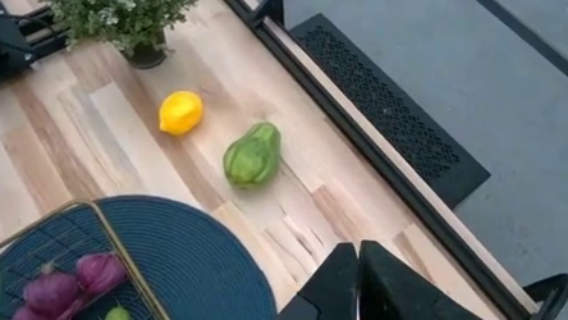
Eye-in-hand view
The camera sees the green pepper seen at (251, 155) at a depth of 54.2 centimeters.
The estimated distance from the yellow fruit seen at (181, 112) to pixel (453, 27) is 167.2 centimeters.
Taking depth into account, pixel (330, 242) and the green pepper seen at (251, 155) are 15.4 centimeters apart.
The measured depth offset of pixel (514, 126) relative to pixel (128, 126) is 98.7 centimeters.
